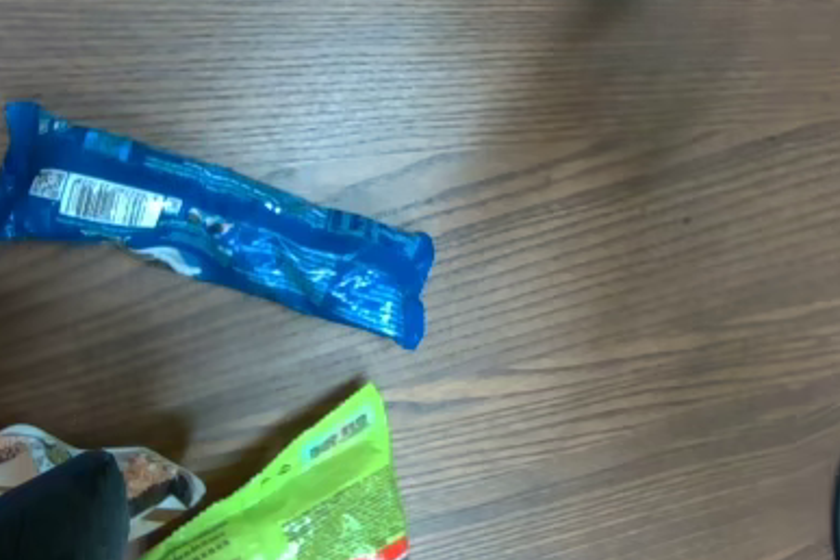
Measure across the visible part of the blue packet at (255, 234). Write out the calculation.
True size ≈ 18.7 cm
Opposite edges: (1, 168), (426, 279)
Size in pixels = √((426 − 1)² + (279 − 168)²) = 439 px
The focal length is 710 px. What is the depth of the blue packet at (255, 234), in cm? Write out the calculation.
Depth = focal length × true size ÷ size in pixels = 710 × 18.7 ÷ 439 = 30.2 cm
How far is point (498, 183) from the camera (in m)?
0.385
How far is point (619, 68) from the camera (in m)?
0.408
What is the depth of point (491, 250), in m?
0.385
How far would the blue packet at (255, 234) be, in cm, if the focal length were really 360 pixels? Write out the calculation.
Depth = focal length × true size ÷ size in pixels = 360 × 18.7 ÷ 439 = 15.3 cm
